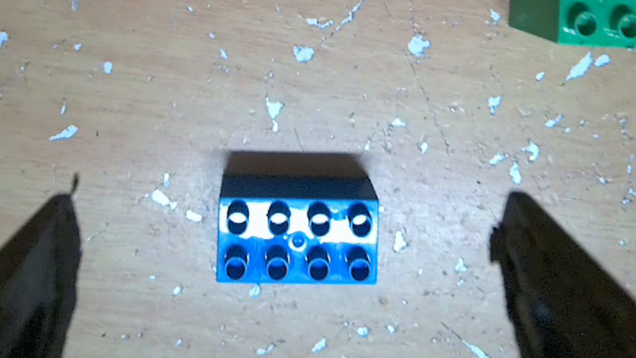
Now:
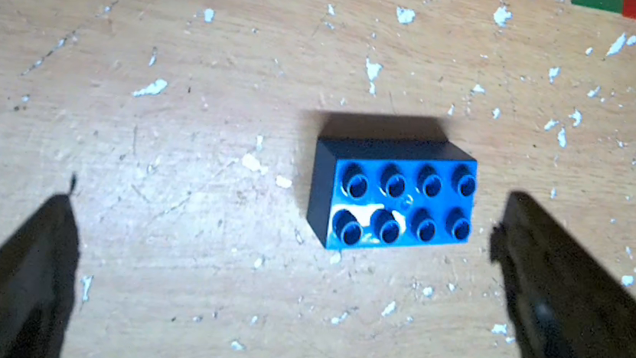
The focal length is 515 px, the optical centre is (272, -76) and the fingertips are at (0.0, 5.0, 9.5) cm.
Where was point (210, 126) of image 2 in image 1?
[118, 165]
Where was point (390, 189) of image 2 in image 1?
[274, 227]
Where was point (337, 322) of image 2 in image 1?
[263, 353]
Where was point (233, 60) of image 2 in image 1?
[133, 106]
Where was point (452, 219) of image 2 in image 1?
[350, 259]
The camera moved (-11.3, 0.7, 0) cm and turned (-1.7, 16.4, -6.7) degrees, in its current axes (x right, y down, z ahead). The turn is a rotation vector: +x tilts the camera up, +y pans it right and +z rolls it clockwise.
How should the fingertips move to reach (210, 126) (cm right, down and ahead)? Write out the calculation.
In image 1: (118, 165)
Lens distortion: small
Corrected for the turn = (118, 165) rotated by (1.7, -16.4, 6.7) degrees = (-91, 150)
Parallax in x = -91 - 210 = -301 px
Pixels from centre = -91 - 272 = -363 px
Depth = (focal length × move right - pixels from centre × move ahead) / parallax = (515 × (-11.3) - (-363) × 0) / (-301) = (-5819.5 - 0) / (-301) = -5819.5 / (-301) = 19.3 cm
Right of the camera ≈ -2.3 cm
Down from the camera ≈ 7.1 cm
From the fingertips = (right, down, depth) - fingertips = (-2.3, 7.1, 19.3) - (0.0, 5.0, 9.5) = (-2.3, 2.1, 9.8) cm
Would the fingertips close on that exact spot? no
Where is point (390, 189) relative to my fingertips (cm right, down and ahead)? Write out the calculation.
In image 1: (274, 227)
Lens distortion: small
Corrected for the turn = (274, 227) rotated by (1.7, -16.4, 6.7) degrees = (88, 211)
Parallax in x = 88 - 390 = -302 px
Pixels from centre = 88 - 272 = -184 px
Depth = (focal length × move right - pixels from centre × move ahead) / parallax = (515 × (-11.3) - (-184) × 0) / (-302) = (-5819.5 - 0) / (-302) = -5819.5 / (-302) = 19.3 cm
Right of the camera ≈ 4.4 cm
Down from the camera ≈ 9.3 cm
From the fingertips = (right, down, depth) - fingertips = (4.4, 9.3, 19.3) - (0.0, 5.0, 9.5) = (4.4, 4.3, 9.8) cm
Would the fingertips close on that exact spot? no
